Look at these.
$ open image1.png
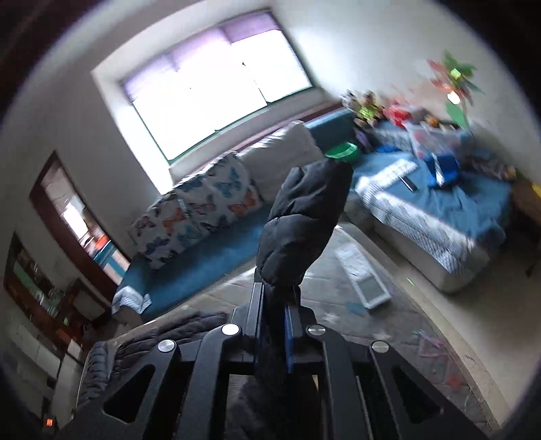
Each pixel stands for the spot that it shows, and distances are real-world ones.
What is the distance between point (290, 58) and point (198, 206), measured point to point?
1.98 m
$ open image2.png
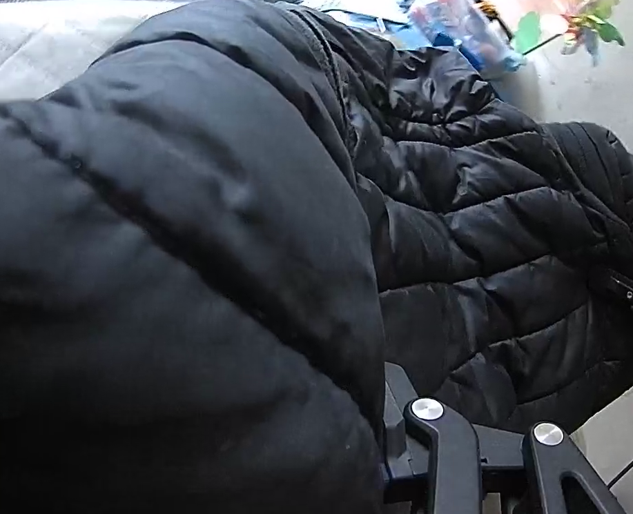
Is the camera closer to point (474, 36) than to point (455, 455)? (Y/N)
N
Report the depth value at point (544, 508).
0.05 m
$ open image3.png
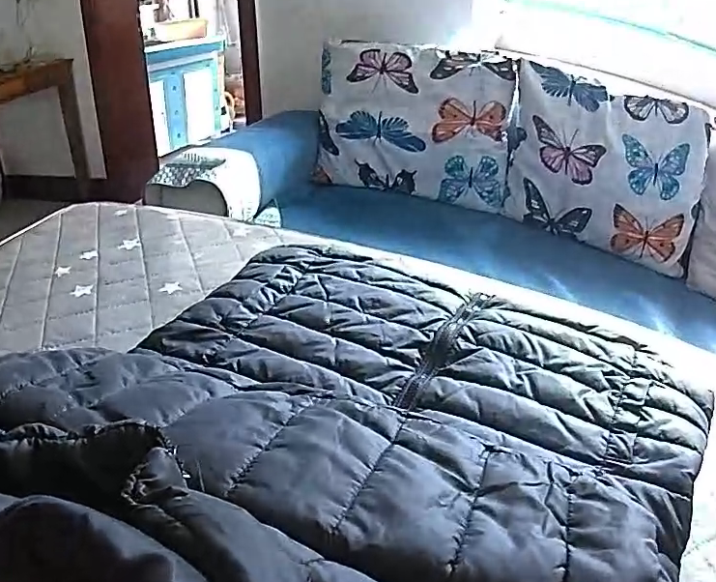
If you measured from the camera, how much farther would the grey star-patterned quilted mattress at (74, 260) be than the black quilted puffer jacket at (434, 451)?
0.33 m
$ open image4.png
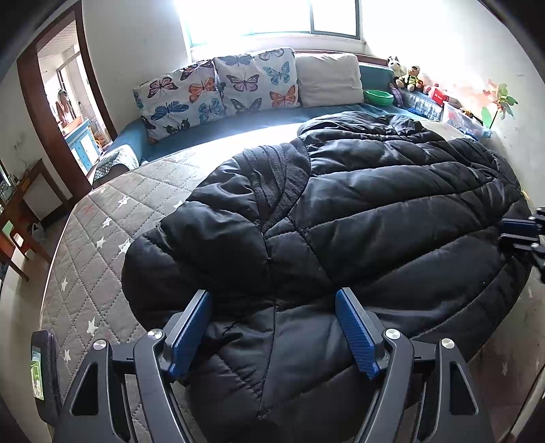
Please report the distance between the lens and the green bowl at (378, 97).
1.29 m
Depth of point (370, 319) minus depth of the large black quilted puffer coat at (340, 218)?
-0.05 m
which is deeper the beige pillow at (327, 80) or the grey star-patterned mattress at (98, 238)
the beige pillow
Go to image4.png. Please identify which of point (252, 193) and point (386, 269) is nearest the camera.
point (386, 269)
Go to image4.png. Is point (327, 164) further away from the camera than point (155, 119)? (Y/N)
N
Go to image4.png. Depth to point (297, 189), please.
0.15 m
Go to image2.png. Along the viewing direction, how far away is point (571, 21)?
0.98 m
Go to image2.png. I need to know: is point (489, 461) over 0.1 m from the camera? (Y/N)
N
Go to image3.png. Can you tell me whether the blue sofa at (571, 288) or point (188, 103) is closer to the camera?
the blue sofa at (571, 288)
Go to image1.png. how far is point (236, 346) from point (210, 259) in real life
1.34 m
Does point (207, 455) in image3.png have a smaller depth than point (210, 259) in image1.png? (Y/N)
Y
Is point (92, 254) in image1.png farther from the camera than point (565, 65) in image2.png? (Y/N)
Y
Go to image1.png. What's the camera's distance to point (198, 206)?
1.51 m
